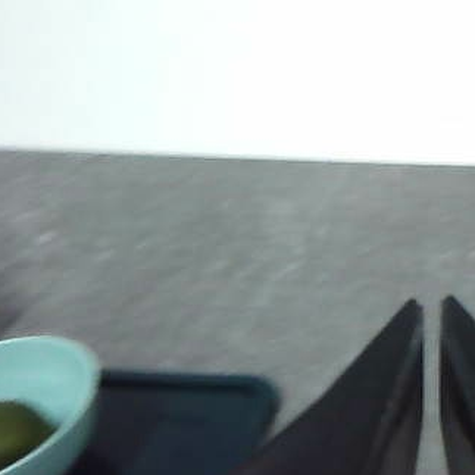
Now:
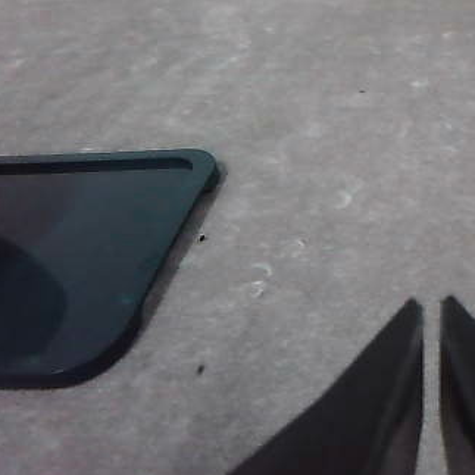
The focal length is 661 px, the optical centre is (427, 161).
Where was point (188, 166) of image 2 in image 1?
[251, 396]
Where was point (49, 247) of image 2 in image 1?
[140, 473]
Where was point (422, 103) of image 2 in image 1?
hidden
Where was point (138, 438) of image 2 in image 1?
out of view
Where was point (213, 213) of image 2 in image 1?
hidden
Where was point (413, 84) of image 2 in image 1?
hidden
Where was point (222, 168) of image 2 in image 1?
[280, 396]
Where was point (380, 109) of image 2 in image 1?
hidden
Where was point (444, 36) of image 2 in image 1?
[470, 256]
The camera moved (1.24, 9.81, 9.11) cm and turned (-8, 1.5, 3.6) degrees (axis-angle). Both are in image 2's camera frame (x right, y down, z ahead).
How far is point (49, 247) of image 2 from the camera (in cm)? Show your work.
Same point in image 1: (140, 473)
Lens distortion: small
Without the rotation = (140, 473) rotated by (8, -1.5, -3.6) degrees = (152, 386)
Shift in y = 386 - 247 = 139 px
Pixels from centre = 386 - 161 = 225 px
Depth = (focal length * move down - pixels from centre * move ahead) / shift = (661 * 9.81 - 225 * 9.11) / 139 = (6484.41 - 2049.75) / 139 = 4434.66 / 139 = 31.9 cm
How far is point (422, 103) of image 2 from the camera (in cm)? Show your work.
Same point in image 1: hidden, so can't triangulate
Depth ~ 43.0 cm
